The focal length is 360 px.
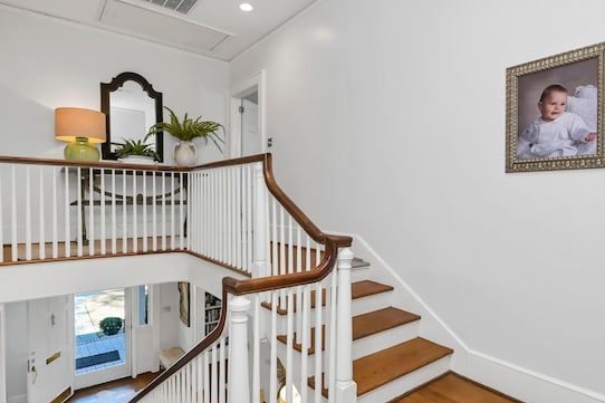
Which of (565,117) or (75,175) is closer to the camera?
(565,117)

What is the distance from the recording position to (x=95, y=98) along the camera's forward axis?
4343mm

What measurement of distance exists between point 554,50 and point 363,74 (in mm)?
1508

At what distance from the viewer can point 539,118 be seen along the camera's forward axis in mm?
2160

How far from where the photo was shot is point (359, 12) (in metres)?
3.34

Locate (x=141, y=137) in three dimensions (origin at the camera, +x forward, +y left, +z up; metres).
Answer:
(4.65, 2.07, 0.81)

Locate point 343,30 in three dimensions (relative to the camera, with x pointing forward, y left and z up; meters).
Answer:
(3.51, -0.38, 1.62)

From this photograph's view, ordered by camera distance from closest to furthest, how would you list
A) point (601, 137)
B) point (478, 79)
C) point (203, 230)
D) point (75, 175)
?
point (601, 137)
point (478, 79)
point (203, 230)
point (75, 175)

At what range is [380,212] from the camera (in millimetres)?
3131

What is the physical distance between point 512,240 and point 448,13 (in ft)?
5.40

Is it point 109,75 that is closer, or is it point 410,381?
point 410,381

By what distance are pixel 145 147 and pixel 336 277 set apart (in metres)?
3.42

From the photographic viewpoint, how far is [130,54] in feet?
15.0

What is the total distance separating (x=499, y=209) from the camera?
92.5 inches

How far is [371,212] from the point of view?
321cm

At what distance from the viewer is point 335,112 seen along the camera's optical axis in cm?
360

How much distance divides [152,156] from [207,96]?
50.8 inches

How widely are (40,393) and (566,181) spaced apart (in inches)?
248

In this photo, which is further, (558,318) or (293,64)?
(293,64)

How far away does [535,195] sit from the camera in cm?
219

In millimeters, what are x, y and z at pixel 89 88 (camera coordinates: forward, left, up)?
(4302, 2525, 1335)

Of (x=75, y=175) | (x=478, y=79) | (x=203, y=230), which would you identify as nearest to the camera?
(x=478, y=79)

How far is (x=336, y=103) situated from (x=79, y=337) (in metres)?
6.53
